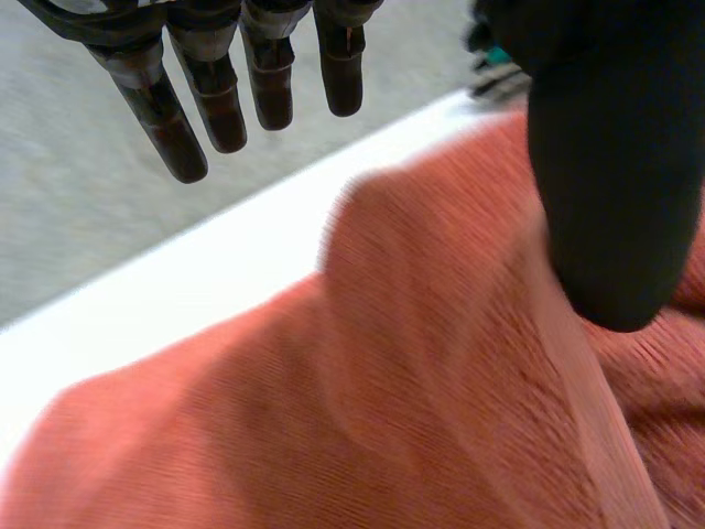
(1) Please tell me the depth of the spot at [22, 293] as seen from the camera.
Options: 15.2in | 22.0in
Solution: 22.0in
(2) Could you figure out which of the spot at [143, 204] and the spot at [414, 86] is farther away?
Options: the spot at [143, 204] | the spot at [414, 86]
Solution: the spot at [414, 86]
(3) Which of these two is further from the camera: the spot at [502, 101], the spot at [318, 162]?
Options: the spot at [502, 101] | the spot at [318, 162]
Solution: the spot at [318, 162]
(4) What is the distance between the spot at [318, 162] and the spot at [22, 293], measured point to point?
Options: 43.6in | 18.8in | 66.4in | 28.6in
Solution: 18.8in
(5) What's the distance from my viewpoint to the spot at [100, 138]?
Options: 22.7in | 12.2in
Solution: 22.7in
